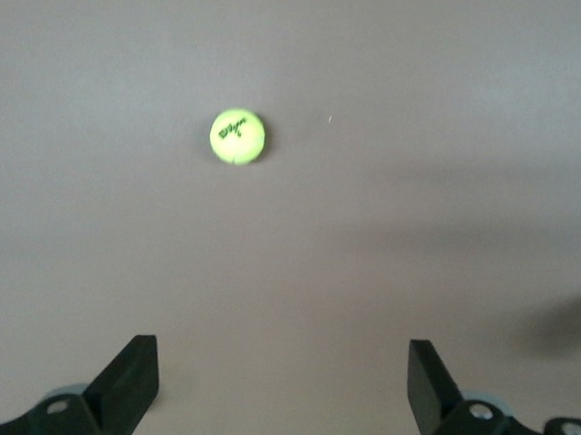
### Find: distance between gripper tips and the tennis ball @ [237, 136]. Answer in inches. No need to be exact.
15

